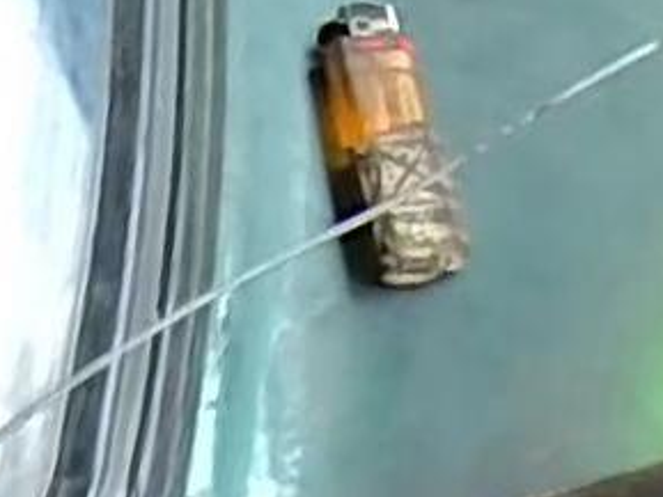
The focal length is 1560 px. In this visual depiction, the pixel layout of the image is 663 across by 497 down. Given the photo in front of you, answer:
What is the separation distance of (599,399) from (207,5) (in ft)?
0.450

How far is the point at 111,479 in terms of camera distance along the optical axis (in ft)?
1.051

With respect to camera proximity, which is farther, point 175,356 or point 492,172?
point 492,172

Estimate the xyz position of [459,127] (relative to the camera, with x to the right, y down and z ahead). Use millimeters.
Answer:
(32, -30, 393)

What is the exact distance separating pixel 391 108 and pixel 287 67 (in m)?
0.029

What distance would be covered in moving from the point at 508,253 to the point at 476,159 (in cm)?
2.7

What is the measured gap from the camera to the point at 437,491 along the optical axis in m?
0.345

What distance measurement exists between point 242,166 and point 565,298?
0.083 metres

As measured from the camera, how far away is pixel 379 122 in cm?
38.3

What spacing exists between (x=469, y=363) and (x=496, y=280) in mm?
23

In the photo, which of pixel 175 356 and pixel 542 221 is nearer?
pixel 175 356

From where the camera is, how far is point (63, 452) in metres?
0.320

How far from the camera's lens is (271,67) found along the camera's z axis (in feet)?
1.285

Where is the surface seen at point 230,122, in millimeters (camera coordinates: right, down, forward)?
(-24, -30, 378)

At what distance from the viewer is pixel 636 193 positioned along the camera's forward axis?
15.09 inches

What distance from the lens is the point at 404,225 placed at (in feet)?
1.191

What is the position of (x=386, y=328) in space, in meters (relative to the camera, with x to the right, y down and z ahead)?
(0.013, 0.019, 0.363)

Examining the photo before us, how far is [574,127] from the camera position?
0.392 metres

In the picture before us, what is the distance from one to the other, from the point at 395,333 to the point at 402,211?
2.8cm

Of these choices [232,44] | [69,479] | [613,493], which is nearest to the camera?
[69,479]

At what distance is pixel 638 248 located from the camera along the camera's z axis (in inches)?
14.84

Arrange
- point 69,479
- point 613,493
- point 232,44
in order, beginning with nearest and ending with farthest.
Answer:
point 69,479 < point 613,493 < point 232,44

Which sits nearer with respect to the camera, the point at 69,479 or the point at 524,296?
the point at 69,479
